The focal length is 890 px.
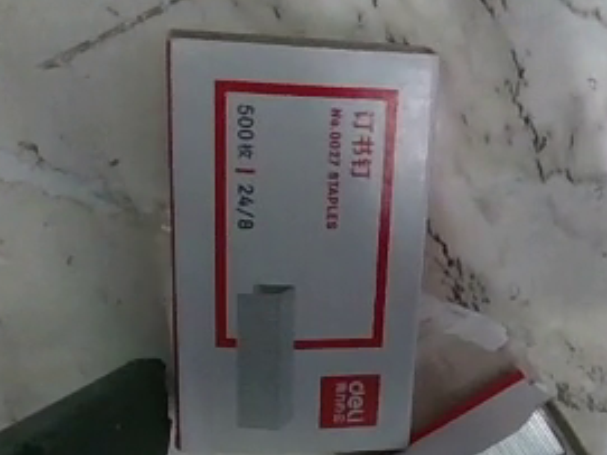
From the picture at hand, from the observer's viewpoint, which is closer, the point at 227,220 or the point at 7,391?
the point at 227,220

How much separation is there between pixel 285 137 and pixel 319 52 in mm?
13

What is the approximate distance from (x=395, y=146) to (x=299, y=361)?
39mm

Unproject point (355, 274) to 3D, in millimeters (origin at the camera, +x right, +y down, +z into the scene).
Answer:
(8, 7, 142)

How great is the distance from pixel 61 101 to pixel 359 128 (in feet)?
0.15

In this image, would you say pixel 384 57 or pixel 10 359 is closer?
pixel 384 57

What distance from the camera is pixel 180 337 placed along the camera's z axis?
0.472 feet

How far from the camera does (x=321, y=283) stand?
0.466ft

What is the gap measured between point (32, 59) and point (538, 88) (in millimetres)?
79

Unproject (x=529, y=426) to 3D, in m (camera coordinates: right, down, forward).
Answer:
(0.041, 0.036, 0.156)

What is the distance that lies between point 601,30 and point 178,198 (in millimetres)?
73

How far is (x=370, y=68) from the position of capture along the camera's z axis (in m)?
0.13

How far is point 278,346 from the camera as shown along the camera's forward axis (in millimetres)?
145

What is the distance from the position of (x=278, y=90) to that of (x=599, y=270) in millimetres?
67

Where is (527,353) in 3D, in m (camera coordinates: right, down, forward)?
(0.041, 0.023, 0.160)

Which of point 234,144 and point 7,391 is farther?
point 7,391

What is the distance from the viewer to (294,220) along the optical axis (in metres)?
0.14

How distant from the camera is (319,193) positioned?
0.451 ft

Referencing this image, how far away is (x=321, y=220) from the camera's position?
13.9cm

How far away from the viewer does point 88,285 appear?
6.06 inches

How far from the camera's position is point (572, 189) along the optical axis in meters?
0.15
